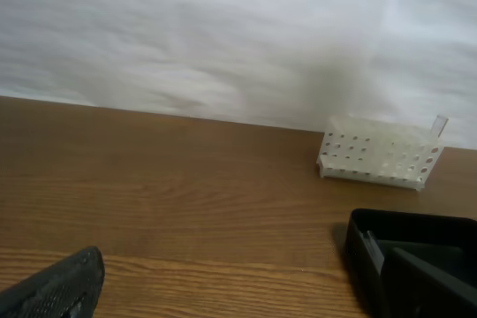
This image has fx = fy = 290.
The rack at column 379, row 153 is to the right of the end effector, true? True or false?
true

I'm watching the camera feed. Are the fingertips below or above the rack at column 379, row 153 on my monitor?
below

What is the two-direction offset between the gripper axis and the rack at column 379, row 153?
216 millimeters to the right and 122 millimeters down

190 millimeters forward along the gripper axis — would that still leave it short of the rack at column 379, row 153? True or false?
true

